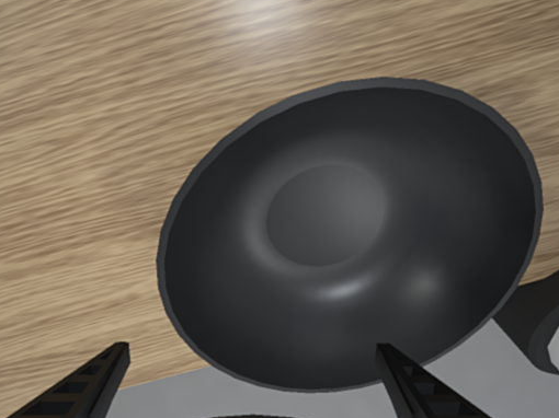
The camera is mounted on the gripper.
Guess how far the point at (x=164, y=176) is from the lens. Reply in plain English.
It's about 15.8cm away.

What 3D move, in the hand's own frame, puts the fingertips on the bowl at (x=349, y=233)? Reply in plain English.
To get to the bowl: 5.0cm right, 1.1cm up and 7.3cm forward.

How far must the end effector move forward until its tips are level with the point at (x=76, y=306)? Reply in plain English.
Looks like 7.4cm.

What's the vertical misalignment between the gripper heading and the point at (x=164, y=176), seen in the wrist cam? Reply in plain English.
Target offset 4.5cm up.

